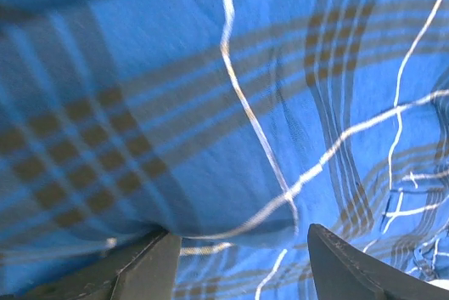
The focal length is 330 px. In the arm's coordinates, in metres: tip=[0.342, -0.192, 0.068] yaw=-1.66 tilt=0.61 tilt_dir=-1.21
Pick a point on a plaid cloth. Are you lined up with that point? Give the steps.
Plaid cloth: at (237, 116)
Going straight down, the gripper lands at: (235, 222)
Offset right in the image ≈ 0.009 m
Offset up in the image ≈ 0.046 m
Image right, in the arm's axes = (cos(yaw), sin(yaw)) = (cos(-1.66), sin(-1.66)) = (-0.089, -0.996)
Image up, in the arm's axes = (-sin(yaw), cos(yaw)) = (0.996, -0.089)
Move = offset right · image right + offset up · image up = 0.009 · (-0.089, -0.996) + 0.046 · (0.996, -0.089) = (0.045, -0.013) m
Goal = tip + move = (0.342, -0.192) + (0.045, -0.013) = (0.387, -0.205) m
Distance to move = √(0.045² + (-0.013)²) = 0.047 m
Lined up (within 0.02 m)? 0.047 ≥ 0.02, so no
